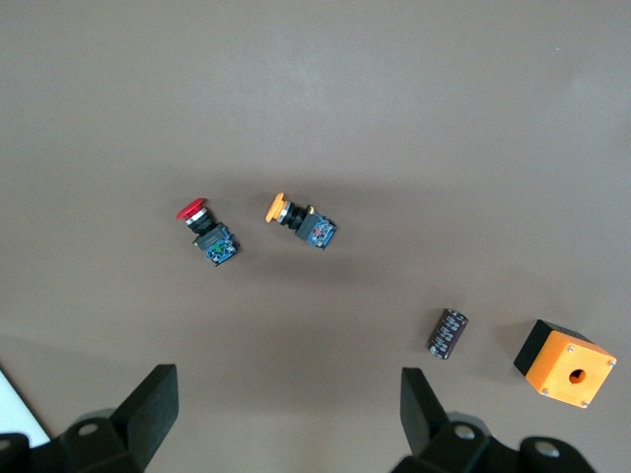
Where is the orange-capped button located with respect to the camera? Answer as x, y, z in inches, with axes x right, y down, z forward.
(-0.7, -0.7, 17.7)
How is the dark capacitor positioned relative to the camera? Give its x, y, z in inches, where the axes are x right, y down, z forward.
(6.7, 4.9, 19.4)
